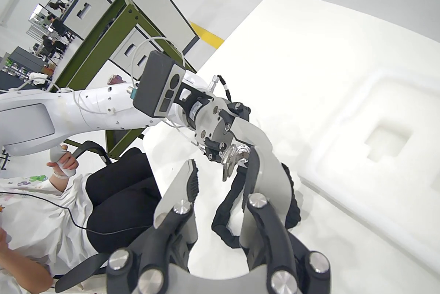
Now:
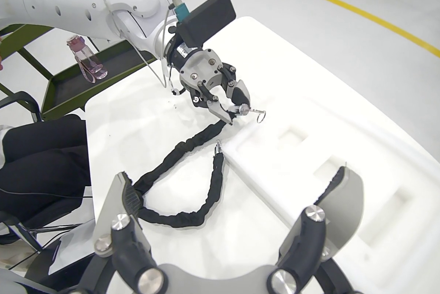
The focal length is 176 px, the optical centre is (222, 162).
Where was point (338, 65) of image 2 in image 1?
[389, 3]
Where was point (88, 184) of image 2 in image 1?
hidden
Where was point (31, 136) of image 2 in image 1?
[107, 179]
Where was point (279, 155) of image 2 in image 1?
[376, 167]
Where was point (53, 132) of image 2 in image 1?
[123, 171]
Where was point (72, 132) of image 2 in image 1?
[138, 167]
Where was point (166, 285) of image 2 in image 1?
on the gripper
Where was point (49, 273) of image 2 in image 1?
hidden
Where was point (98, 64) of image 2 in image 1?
hidden
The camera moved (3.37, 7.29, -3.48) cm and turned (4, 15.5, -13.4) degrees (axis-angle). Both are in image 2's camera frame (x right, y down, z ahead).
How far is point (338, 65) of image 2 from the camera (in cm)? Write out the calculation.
Same point in image 1: (389, 3)
Lens distortion: too large to triangulate
Depth ≈ 116.2 cm
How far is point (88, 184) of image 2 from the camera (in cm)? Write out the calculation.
Same point in image 1: hidden, so can't triangulate
Depth ≈ 55.1 cm
